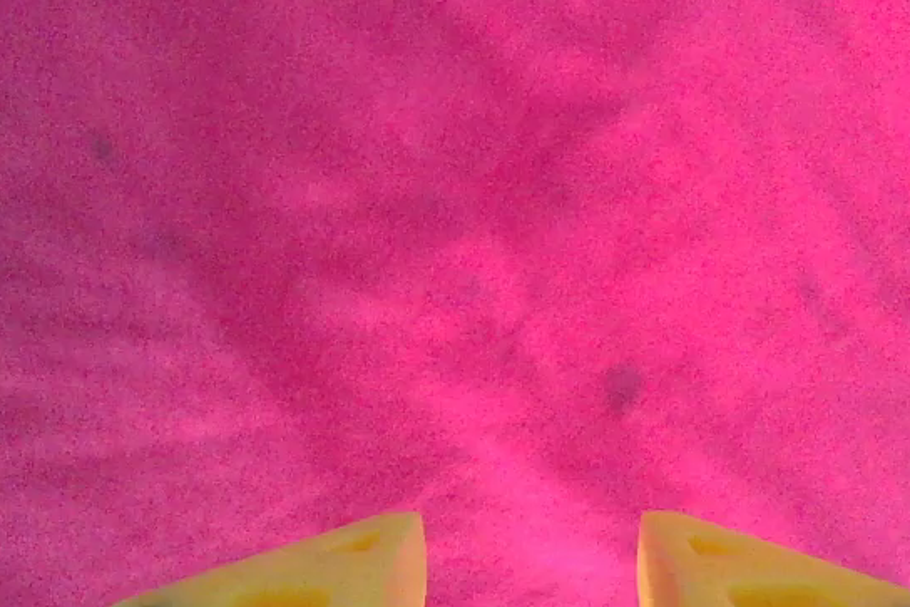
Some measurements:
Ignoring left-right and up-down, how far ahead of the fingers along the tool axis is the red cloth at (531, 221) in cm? Looks like 7.7 cm.
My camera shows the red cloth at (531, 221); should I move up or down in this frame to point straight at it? Go up to aim at the red cloth at (531, 221).
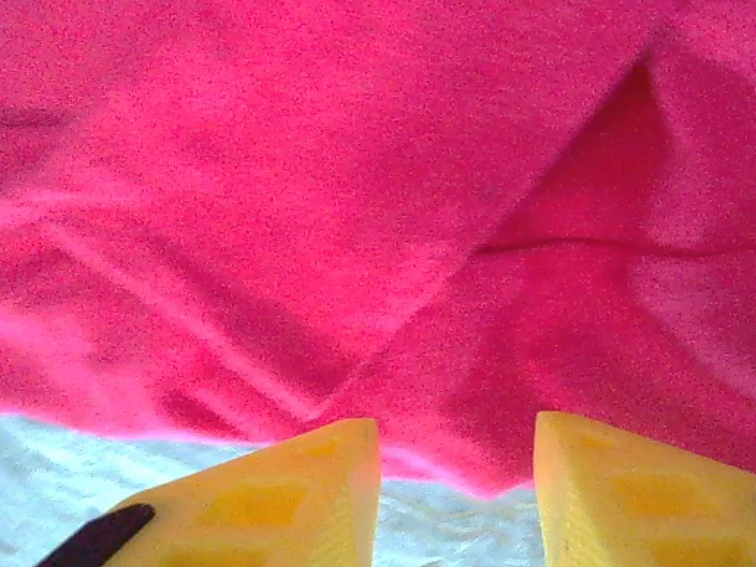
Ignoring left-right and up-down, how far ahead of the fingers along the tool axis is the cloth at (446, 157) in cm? Looks like 5.1 cm.
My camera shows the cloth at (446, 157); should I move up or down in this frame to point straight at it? Go up to aim at the cloth at (446, 157).
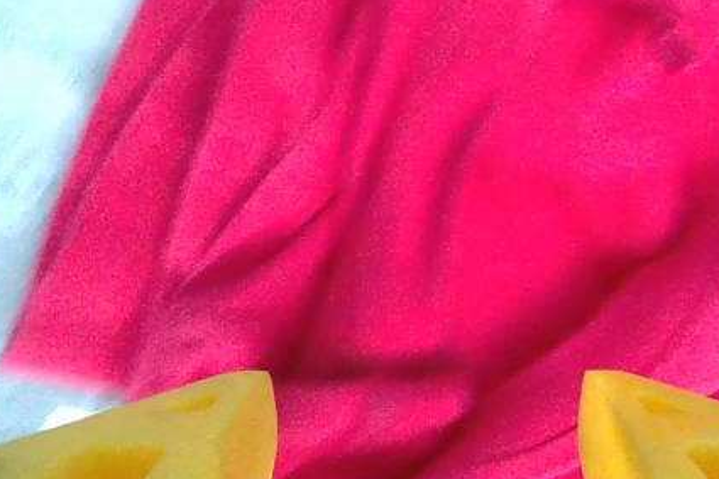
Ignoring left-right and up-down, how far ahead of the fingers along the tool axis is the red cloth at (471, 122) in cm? Looks like 11.5 cm.
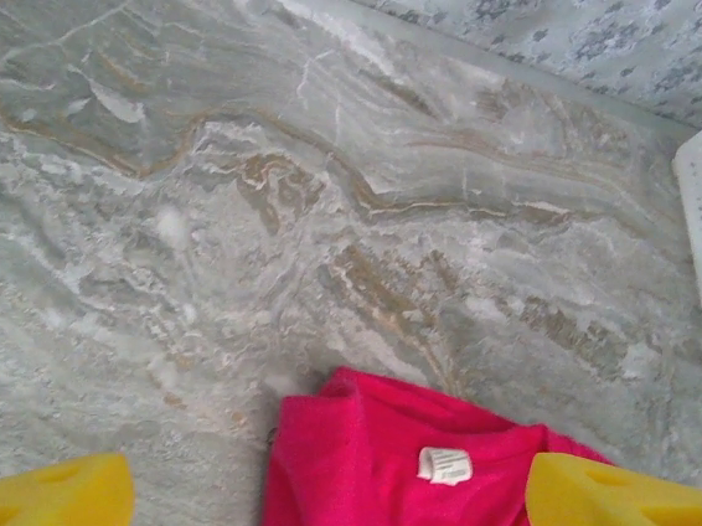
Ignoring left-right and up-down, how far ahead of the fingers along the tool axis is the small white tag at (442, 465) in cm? Looks like 13.4 cm.
